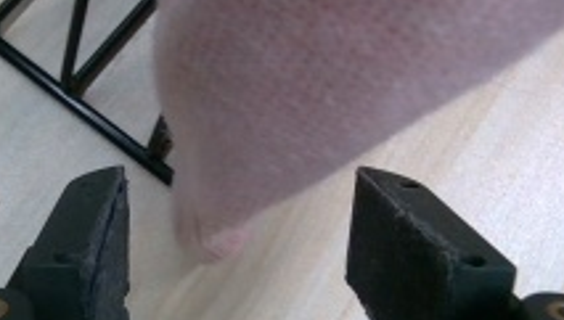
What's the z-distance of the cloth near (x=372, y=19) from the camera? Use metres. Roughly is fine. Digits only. 0.06
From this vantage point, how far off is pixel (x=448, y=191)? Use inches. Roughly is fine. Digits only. 7
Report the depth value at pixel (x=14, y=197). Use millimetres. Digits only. 153
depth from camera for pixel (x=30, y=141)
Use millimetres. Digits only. 158
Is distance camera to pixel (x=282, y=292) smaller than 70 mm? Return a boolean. false
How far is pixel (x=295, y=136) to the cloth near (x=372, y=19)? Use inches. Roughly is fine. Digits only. 1
